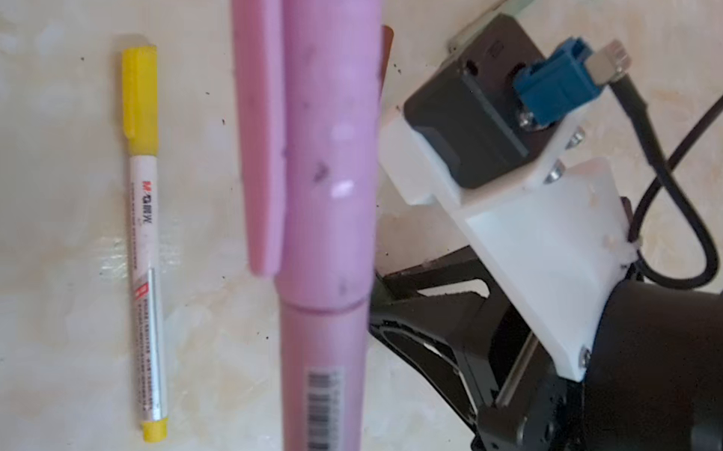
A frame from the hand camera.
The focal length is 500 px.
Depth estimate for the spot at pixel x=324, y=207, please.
0.058 m
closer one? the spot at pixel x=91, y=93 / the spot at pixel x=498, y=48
the spot at pixel x=498, y=48
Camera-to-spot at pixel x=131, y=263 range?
0.189 m
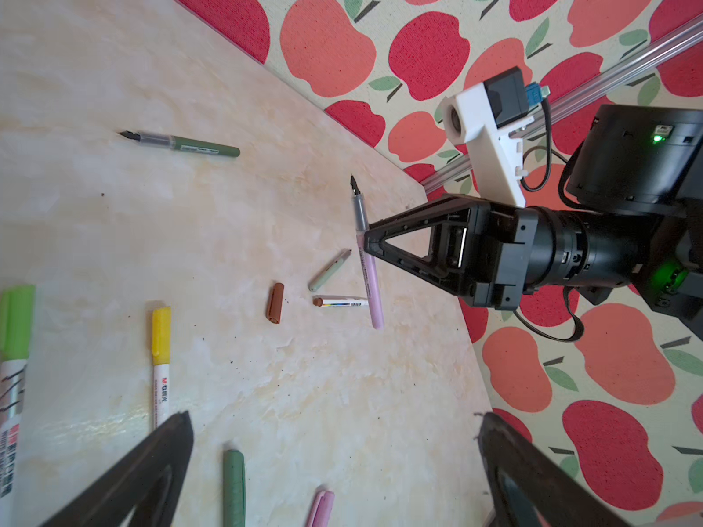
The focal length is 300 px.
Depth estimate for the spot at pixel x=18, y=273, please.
0.172 m
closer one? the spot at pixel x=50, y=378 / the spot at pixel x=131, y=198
the spot at pixel x=50, y=378
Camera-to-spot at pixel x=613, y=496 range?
0.640 m
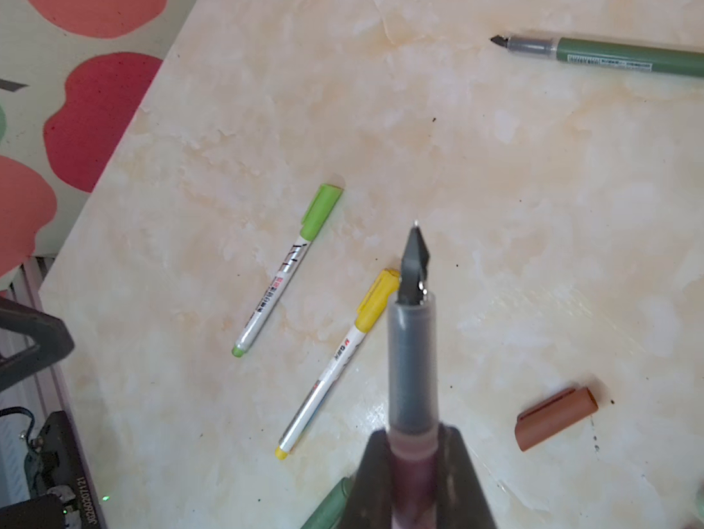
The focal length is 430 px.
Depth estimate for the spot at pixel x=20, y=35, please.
0.455 m
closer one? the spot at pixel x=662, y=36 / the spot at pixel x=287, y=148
the spot at pixel x=662, y=36
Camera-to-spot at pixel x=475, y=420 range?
0.238 m
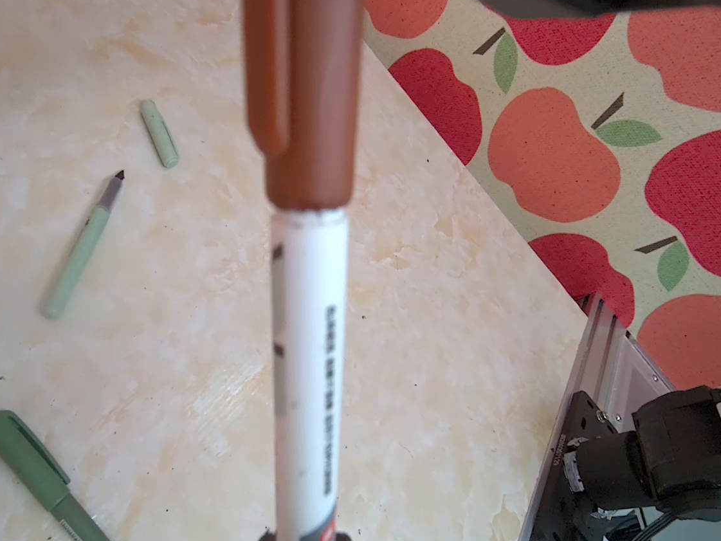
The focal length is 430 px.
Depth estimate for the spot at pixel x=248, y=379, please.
0.300 m
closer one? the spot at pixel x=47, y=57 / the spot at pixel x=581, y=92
the spot at pixel x=47, y=57
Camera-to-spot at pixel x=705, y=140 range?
0.577 m
